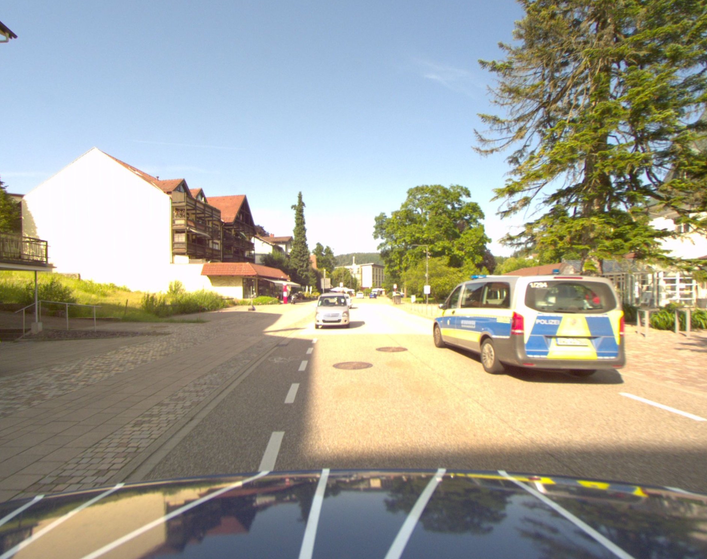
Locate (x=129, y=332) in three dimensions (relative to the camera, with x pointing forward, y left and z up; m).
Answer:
(13.48, 9.42, -2.23)

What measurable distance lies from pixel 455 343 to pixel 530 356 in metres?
3.16

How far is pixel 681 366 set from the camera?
813 centimetres

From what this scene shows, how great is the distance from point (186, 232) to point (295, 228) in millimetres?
30737

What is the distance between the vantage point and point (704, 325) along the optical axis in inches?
544

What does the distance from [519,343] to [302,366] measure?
466 cm

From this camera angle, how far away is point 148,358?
345 inches

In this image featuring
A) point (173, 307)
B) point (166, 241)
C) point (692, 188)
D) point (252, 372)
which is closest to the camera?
point (252, 372)

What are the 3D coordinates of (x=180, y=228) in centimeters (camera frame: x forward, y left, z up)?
(3873, 2034, 590)

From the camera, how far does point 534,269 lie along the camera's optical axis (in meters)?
53.2

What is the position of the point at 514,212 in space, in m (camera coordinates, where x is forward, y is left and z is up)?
(16.15, -7.08, 2.96)

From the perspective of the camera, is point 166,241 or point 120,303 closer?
point 120,303

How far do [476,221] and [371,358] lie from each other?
5505 cm

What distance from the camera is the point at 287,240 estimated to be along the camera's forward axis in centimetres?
7398

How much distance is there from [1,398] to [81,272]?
41.7m

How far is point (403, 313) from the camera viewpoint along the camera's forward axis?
28477 mm

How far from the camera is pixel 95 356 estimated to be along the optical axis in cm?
898

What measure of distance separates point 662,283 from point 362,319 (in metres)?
21.5

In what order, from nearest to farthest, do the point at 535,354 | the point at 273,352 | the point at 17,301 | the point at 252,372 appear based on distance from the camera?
the point at 535,354 → the point at 252,372 → the point at 273,352 → the point at 17,301

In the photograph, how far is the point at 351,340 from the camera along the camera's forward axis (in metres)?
12.2

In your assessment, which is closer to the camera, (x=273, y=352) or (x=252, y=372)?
(x=252, y=372)

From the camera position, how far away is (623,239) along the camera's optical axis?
523 inches

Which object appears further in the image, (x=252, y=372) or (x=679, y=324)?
(x=679, y=324)
